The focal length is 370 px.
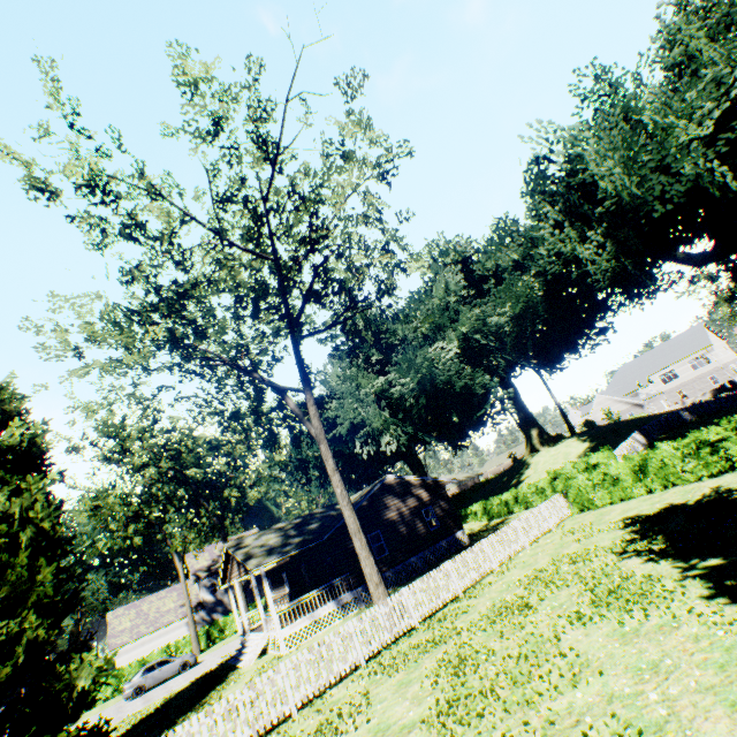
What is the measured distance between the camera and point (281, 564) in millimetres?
32656

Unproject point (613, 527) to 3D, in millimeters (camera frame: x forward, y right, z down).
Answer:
(15086, 10018, 6529)

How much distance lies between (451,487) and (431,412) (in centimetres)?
4005

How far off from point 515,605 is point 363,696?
17.1ft

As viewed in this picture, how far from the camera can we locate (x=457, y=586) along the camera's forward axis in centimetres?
1540

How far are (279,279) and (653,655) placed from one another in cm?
1656

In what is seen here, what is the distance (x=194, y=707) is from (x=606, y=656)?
18.6m

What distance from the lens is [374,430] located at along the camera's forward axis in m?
33.1

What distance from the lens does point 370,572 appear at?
50.8 ft

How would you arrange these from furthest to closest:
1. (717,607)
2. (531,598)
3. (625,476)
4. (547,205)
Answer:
(547,205) > (625,476) > (531,598) > (717,607)

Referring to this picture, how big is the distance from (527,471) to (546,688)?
39.0 metres

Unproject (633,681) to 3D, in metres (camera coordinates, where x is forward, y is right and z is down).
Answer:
(6.14, 4.42, 5.21)

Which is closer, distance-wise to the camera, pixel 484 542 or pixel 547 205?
pixel 484 542

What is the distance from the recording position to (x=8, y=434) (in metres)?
15.4

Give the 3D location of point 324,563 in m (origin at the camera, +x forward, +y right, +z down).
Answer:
(25.59, -3.08, 13.56)

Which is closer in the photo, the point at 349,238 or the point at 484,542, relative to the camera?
the point at 484,542

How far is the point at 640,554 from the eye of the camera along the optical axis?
11086mm

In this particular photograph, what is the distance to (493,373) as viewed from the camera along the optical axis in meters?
41.0

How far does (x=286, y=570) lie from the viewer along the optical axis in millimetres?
31859

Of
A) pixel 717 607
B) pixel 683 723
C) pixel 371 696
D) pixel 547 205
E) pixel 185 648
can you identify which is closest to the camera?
pixel 683 723

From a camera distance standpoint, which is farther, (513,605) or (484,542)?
(484,542)

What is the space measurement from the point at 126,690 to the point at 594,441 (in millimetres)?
45910

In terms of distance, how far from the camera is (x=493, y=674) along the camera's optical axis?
830 centimetres
